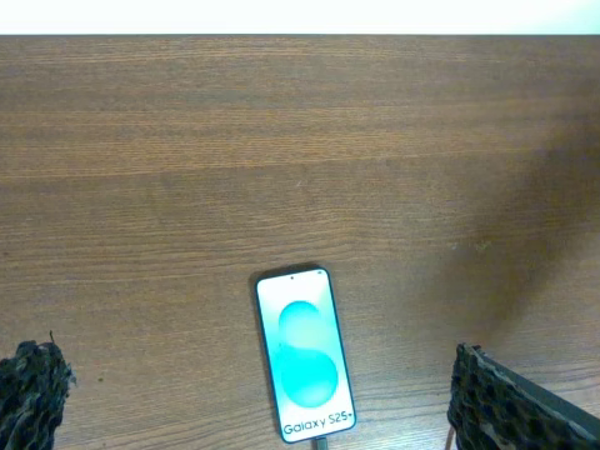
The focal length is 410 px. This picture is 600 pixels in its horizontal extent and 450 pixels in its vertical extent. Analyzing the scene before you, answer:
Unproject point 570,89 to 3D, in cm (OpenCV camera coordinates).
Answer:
(33.5, -16.9, 52.9)

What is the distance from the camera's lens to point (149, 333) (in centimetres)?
37.2

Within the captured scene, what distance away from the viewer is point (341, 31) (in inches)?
18.26

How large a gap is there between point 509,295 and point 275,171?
29.3 cm

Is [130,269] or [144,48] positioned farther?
[144,48]

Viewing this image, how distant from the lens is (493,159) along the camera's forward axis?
0.488m

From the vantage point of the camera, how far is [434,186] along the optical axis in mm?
465

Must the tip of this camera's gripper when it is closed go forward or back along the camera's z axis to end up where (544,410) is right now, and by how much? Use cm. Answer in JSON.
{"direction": "back", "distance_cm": 2.5}

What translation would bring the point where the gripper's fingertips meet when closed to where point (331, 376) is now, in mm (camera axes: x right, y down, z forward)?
(39, 115, 305)

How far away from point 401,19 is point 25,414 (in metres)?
0.499

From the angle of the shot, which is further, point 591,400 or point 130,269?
point 591,400

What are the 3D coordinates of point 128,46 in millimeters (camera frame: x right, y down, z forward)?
(-178, -185, 406)

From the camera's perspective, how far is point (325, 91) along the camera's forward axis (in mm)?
451

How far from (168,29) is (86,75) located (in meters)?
0.096

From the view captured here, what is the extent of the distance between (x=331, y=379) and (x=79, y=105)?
0.368 m

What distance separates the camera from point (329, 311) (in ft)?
1.341

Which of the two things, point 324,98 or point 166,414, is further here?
point 324,98

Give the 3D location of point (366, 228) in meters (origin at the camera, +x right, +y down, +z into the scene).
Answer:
(0.070, 0.003, 0.439)

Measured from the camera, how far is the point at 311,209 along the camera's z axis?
1.404 ft

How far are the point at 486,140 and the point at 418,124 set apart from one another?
0.087m

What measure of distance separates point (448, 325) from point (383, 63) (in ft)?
0.985

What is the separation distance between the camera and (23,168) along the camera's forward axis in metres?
0.366

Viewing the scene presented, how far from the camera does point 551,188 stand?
502 millimetres

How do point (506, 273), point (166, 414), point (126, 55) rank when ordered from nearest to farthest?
point (166, 414) < point (126, 55) < point (506, 273)

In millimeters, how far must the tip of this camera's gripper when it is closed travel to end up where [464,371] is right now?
46

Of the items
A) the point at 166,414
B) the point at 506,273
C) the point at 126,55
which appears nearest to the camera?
the point at 166,414

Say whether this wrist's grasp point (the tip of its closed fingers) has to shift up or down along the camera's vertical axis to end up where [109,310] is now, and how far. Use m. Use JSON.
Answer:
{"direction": "down", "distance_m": 0.046}
